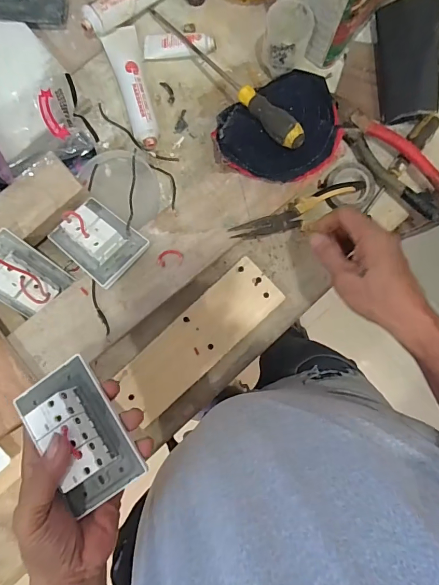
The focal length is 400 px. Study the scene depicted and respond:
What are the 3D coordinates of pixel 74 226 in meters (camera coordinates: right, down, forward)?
(-0.177, -0.080, 0.485)

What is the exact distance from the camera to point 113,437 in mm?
342

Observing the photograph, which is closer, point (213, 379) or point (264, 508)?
point (264, 508)

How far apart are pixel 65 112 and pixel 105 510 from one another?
0.45 metres

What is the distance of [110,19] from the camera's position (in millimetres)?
530

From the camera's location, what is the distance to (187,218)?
0.50 meters

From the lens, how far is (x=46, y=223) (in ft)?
1.66

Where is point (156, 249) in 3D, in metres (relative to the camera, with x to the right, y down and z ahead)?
(-0.079, -0.054, 0.498)

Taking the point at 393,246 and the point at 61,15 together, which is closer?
the point at 393,246

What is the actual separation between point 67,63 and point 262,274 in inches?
15.48

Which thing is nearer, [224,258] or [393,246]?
[393,246]

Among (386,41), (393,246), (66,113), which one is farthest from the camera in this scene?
(386,41)

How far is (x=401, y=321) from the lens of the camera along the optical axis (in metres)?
0.36

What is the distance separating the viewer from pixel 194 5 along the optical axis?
1.869 feet

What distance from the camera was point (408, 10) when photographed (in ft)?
1.73

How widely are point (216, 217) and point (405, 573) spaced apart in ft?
1.30

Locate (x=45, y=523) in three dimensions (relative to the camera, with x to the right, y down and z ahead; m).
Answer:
(-0.135, 0.180, 0.308)

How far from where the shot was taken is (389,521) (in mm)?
219

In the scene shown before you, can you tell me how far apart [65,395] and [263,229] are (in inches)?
11.68

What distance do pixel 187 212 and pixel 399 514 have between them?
0.39 metres

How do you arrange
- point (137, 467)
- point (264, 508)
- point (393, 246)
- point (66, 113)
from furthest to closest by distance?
1. point (66, 113)
2. point (393, 246)
3. point (137, 467)
4. point (264, 508)

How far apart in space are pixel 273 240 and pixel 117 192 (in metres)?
0.22

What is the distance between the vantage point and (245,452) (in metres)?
0.31
